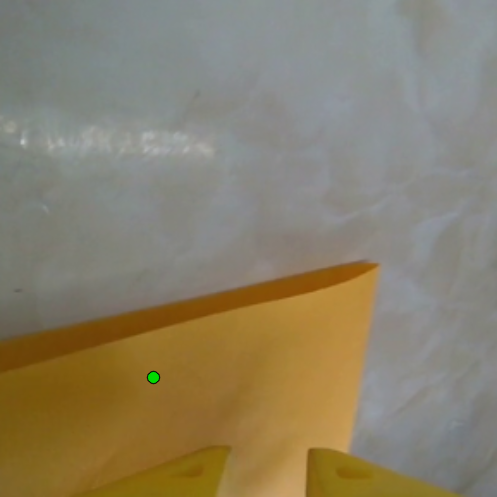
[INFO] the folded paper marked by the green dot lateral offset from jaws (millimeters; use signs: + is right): -21
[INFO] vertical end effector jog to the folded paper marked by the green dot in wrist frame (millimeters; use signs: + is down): -21
